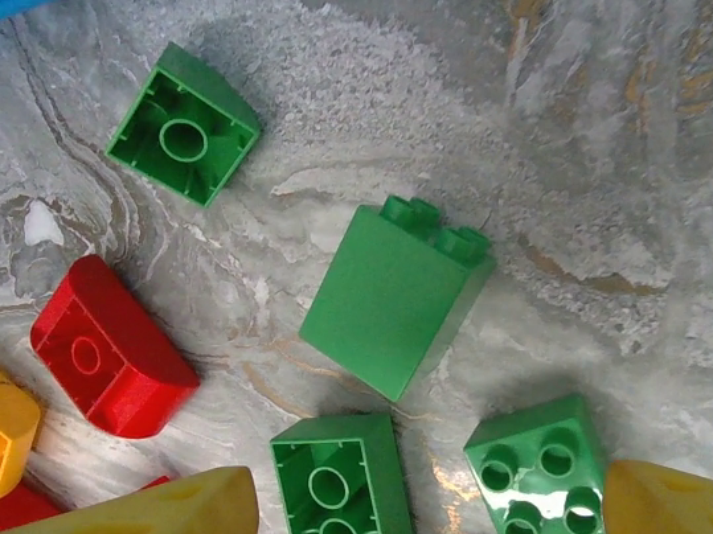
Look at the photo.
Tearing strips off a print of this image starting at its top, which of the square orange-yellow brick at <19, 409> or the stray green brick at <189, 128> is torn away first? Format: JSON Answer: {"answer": "the stray green brick"}
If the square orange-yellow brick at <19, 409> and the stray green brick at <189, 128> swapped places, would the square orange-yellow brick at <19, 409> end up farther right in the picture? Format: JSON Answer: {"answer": "yes"}
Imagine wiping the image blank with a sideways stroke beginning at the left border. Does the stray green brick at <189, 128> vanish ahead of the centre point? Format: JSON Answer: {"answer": "yes"}
